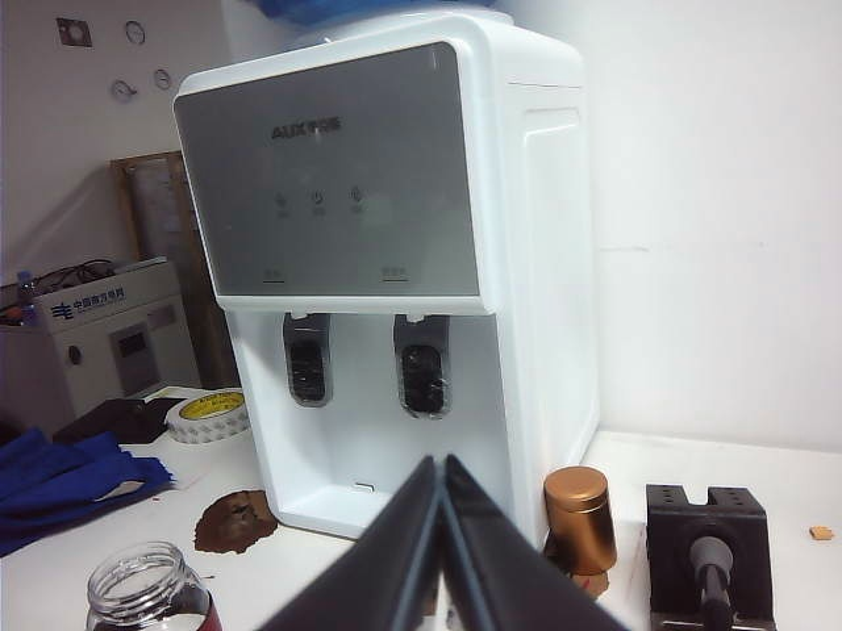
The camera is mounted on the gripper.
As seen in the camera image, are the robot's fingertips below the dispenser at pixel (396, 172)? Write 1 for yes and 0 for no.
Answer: 1
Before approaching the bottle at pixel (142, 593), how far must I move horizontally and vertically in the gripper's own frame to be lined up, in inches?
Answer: 5.3 in left, 7.5 in down
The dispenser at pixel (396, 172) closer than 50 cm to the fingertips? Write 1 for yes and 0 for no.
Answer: 1
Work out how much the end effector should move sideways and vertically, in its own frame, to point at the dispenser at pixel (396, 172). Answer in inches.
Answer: 0.7 in left, 1.4 in down
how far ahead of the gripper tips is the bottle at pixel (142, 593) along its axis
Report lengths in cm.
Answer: 11.5 cm
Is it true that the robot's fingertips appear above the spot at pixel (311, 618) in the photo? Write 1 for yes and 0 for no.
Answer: 1
